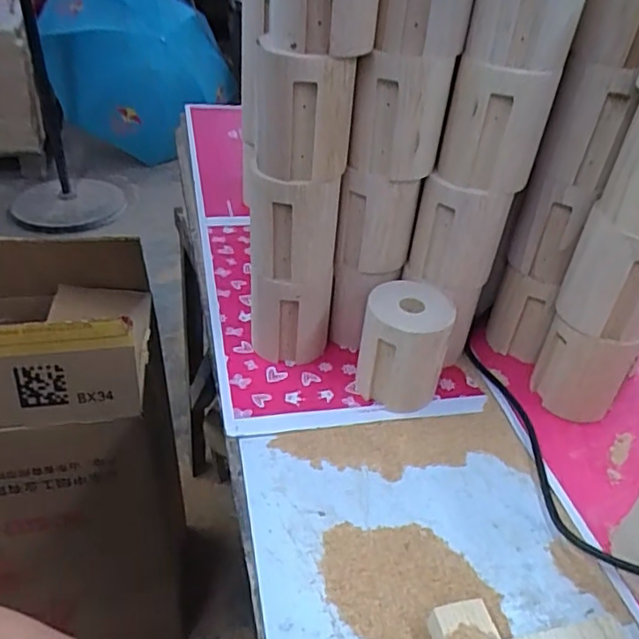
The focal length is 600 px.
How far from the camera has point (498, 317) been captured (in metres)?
0.663

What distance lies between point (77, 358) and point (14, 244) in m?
0.241

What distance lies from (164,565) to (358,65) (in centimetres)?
71.6

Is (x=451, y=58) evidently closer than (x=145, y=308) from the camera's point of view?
Yes

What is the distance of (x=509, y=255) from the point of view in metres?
0.625

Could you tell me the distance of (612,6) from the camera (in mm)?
478

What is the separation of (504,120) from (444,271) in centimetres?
14.8

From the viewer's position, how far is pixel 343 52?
46.9 centimetres

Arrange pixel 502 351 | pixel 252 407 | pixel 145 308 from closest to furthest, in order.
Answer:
pixel 252 407 < pixel 502 351 < pixel 145 308

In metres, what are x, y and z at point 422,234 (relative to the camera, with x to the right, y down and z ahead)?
(0.097, -0.080, 0.567)

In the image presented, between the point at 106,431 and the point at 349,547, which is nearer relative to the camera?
the point at 349,547

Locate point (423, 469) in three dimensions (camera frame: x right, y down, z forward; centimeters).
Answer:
(9.0, 13.0, 52.3)

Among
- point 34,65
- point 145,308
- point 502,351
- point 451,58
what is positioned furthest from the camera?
point 34,65

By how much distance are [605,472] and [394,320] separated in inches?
9.10

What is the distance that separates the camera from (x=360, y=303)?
616mm

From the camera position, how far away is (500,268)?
645 millimetres

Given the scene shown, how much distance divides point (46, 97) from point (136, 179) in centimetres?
49.6

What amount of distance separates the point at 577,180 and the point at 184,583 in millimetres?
968

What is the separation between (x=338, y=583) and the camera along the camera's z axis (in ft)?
1.407

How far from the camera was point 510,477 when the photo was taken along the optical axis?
524 mm

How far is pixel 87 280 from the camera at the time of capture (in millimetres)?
857

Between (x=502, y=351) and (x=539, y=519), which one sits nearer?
(x=539, y=519)

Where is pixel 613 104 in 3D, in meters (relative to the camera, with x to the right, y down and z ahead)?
(0.249, -0.182, 0.512)
